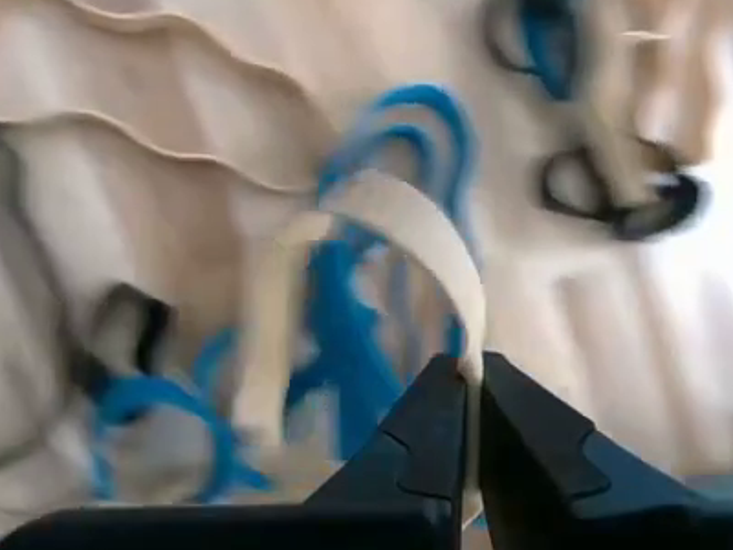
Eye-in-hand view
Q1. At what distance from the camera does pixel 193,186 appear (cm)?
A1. 25.1 centimeters.

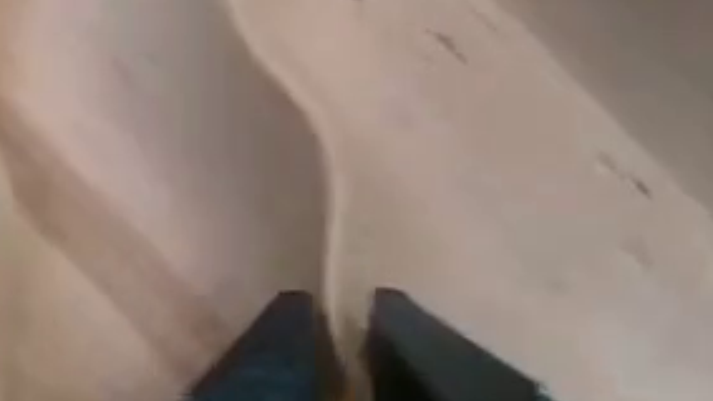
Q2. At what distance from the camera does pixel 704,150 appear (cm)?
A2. 11.9 centimeters.

